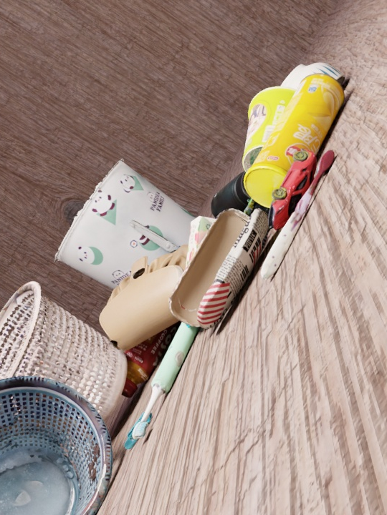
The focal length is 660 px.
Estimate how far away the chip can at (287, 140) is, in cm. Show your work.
Edges: (333, 78), (255, 202)
Real span parallel to the image plane ≈ 19.8 cm
Span in pixels = √((333 − 255)² + (202 − 78)²) = 146 px
Depth = focal length × real span ÷ span in pixels = 660 × 19.8 ÷ 146 = 89.5 cm
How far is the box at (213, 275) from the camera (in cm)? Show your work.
Edges: (258, 208), (183, 322)
Real span parallel to the image plane ≈ 16.5 cm
Span in pixels = √((258 − 183)² + (322 − 208)²) = 136 px
Depth = focal length × real span ÷ span in pixels = 660 × 16.5 ÷ 136 = 80.1 cm
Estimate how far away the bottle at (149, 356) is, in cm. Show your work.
Edges: (174, 325), (128, 397)
Real span parallel to the image plane ≈ 14.6 cm
Span in pixels = √((174 − 128)² + (397 − 325)²) = 85 px
Depth = focal length × real span ÷ span in pixels = 660 × 14.6 ÷ 85 = 113.4 cm
